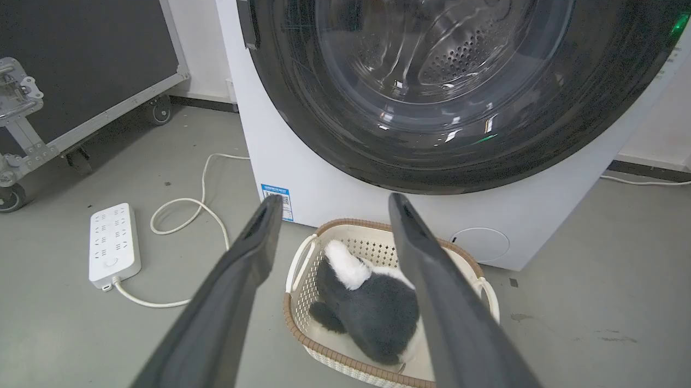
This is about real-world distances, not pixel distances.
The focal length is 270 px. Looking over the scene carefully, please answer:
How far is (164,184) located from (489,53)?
0.903m

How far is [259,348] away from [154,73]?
1.046 meters

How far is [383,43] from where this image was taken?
0.393m

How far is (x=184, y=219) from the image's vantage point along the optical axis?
0.707m

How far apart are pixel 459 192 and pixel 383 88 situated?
210 millimetres

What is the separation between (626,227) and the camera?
0.720 metres

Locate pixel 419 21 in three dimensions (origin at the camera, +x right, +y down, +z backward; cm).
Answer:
(10.4, -24.2, -36.2)

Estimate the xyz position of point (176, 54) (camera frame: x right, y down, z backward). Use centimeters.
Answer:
(-69.5, -57.3, -104.7)

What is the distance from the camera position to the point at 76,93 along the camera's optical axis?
0.708 m

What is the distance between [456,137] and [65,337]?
2.614 feet

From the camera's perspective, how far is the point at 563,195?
1.412 ft

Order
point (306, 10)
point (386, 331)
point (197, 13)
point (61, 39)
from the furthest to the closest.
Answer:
point (197, 13), point (61, 39), point (386, 331), point (306, 10)

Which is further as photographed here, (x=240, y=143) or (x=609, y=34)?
(x=240, y=143)

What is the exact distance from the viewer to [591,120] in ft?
1.012

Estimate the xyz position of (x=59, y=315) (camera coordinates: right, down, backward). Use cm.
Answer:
(-58.5, 25.0, -51.2)

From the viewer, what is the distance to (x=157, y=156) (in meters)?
0.927

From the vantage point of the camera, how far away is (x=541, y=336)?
20.24 inches

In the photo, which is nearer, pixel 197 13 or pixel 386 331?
pixel 386 331

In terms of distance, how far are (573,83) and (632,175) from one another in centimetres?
94.0

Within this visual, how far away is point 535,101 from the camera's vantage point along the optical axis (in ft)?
1.078

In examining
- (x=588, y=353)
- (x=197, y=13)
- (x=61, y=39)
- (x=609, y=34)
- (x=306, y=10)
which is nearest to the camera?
(x=609, y=34)

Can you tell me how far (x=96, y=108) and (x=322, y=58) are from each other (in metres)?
0.830
